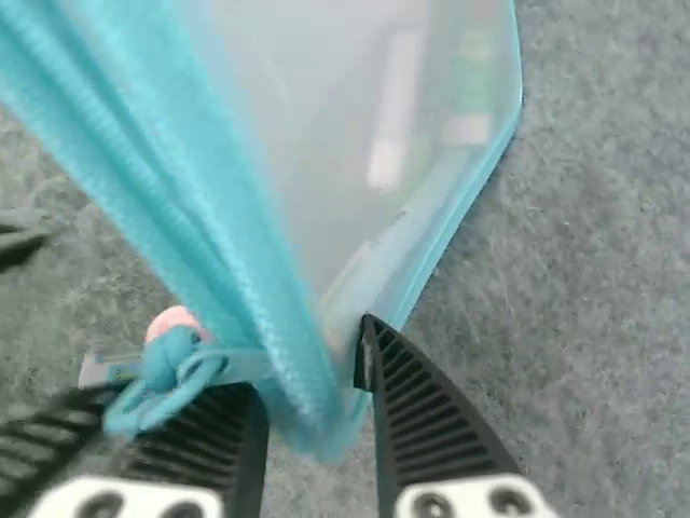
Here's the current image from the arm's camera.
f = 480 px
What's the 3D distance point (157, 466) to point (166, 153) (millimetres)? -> 51
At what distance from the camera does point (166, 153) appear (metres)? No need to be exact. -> 0.08
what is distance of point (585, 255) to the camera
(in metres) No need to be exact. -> 0.24
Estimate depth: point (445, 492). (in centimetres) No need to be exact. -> 7
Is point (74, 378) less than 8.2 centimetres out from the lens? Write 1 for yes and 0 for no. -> 0
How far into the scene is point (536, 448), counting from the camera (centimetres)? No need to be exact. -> 22
